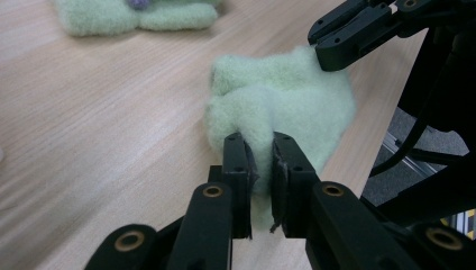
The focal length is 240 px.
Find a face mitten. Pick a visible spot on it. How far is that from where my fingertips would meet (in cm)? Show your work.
Where the fingertips would meet: pixel (258, 151), depth ≈ 11.4 cm
Face mitten: pixel (90, 17), depth ≈ 13.1 cm
Forward = object depth - fingertip depth = 13.1 - 11.4 = 1.7 cm
Right of the fingertips ≈ -9.0 cm
Down from the fingertips ≈ -7.1 cm
Straight-line distance = √(forward² + right² + down²) = √(1.7² + (-9.0)² + (-7.1)²) = 11.6 cm
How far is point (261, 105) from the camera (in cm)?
10.2
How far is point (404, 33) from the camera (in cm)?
12.1
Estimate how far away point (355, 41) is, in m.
0.125
